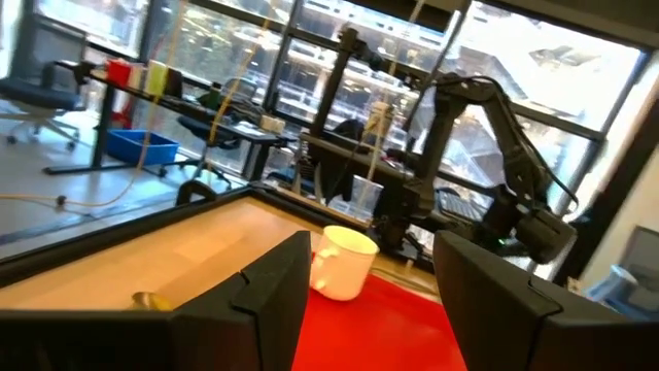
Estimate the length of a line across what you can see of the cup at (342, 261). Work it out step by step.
Real span ≈ 11.5 cm
Edge pixels: (328, 297), (354, 231)
Span in pixels = √((354 - 328)² + (297 - 231)²) = 71 px
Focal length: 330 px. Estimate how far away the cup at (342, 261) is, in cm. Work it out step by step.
Distance from the camera = focal length · real span / span in pixels = 330 · 11.5 / 71 = 53.5 cm
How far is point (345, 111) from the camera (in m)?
3.348
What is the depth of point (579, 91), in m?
3.058
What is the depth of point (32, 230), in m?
1.826
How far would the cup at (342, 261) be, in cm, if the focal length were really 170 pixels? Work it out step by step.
Distance from the camera = focal length · real span / span in pixels = 170 · 11.5 / 71 = 27.5 cm
